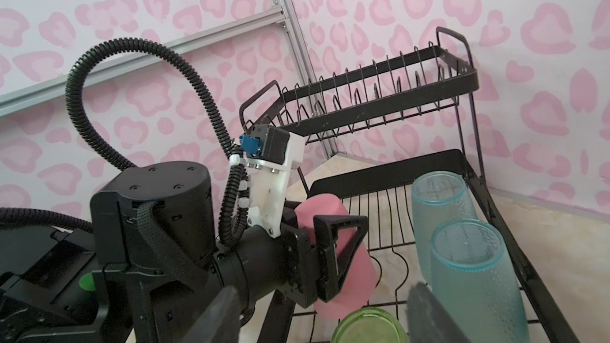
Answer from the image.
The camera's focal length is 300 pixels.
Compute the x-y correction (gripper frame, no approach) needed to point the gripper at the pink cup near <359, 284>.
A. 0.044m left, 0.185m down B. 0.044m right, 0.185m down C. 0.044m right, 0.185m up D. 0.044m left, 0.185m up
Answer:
B
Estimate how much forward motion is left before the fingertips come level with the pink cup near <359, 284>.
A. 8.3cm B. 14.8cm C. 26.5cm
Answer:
B
